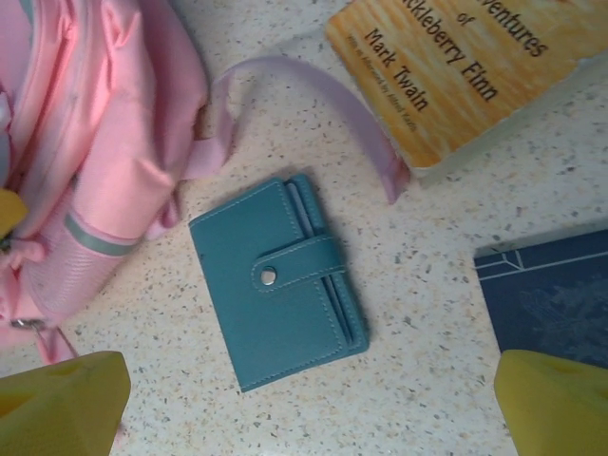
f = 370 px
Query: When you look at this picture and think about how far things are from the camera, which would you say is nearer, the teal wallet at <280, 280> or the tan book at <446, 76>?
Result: The tan book is nearer the lens.
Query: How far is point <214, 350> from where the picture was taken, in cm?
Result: That's 23.7 cm.
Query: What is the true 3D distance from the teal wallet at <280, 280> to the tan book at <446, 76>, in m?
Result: It's about 0.128 m.
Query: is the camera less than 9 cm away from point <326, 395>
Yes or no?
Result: No.
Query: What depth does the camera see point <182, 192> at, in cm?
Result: The depth is 25.9 cm.
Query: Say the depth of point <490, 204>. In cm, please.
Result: The camera is 17.8 cm from point <490, 204>.
